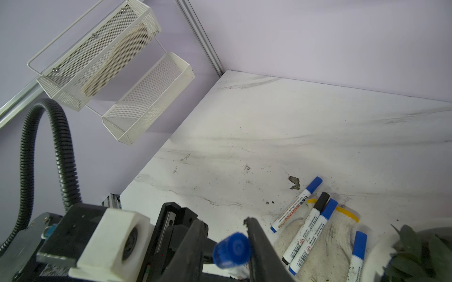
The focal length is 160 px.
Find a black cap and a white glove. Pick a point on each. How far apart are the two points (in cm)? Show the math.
Black cap: at (322, 198), depth ≈ 29.0 cm
White glove: at (325, 246), depth ≈ 26.3 cm
Gap across the image ≈ 6.5 cm
Depth gap = 29.0 − 26.3 = 2.7 cm
Distance = √(gap across the image² + depth gap²) = √(6.5² + 2.7²) = 7.0 cm
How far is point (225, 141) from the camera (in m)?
0.52
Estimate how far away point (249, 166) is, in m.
0.42
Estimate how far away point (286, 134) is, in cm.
42.0
